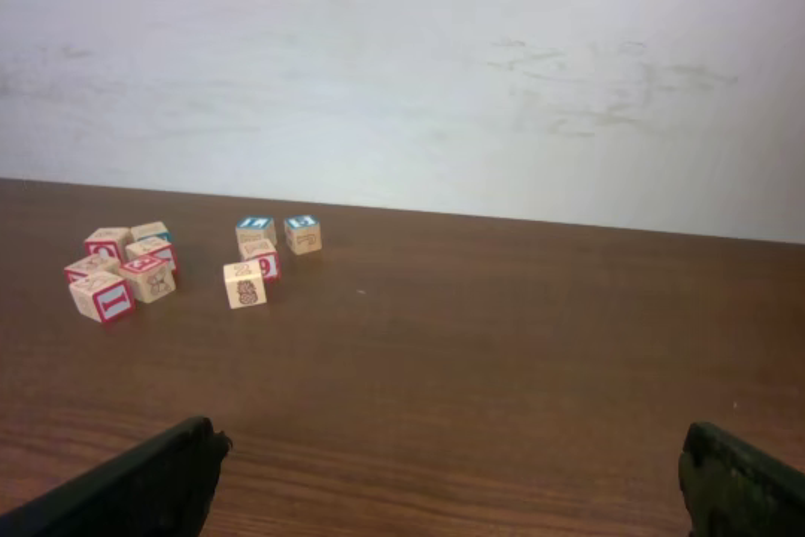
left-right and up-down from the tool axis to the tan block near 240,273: Left 18.3cm and down 10.9cm
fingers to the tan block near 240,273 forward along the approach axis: 30.8cm
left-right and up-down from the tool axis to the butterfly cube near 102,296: Left 28.5cm and down 11.4cm
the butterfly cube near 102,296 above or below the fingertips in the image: Above
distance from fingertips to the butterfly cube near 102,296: 41.2cm
